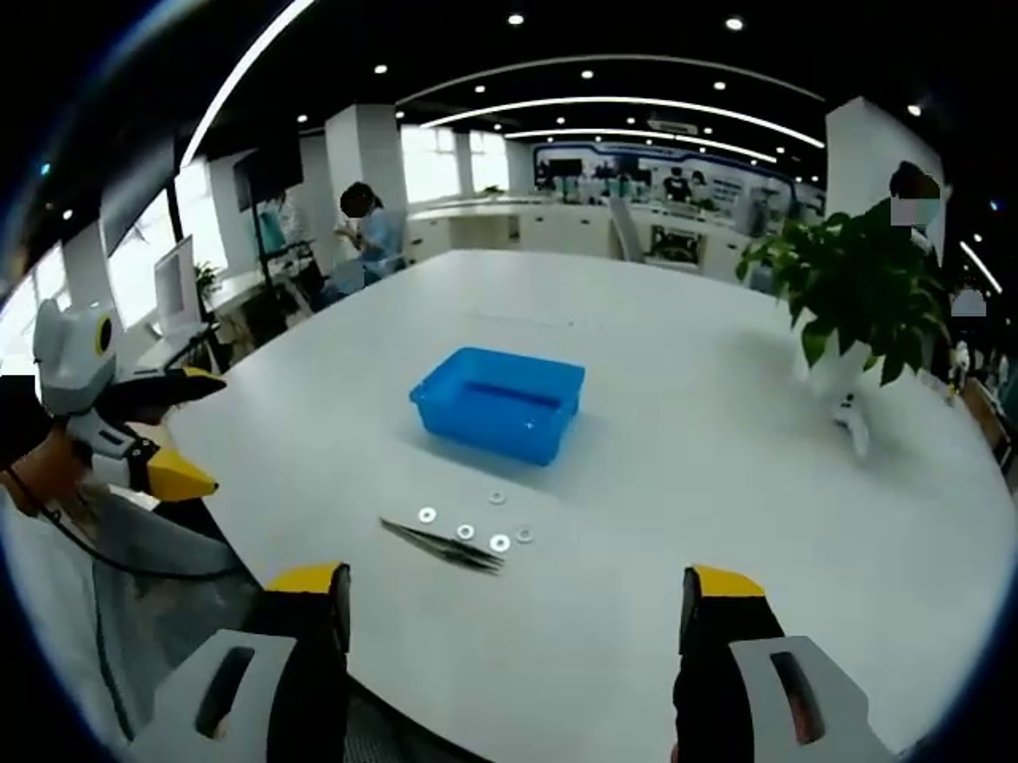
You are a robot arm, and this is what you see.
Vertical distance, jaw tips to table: 13.1 centimeters
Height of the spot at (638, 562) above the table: 0.0 centimeters
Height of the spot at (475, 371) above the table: 2.2 centimeters
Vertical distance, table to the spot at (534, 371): 3.8 centimeters
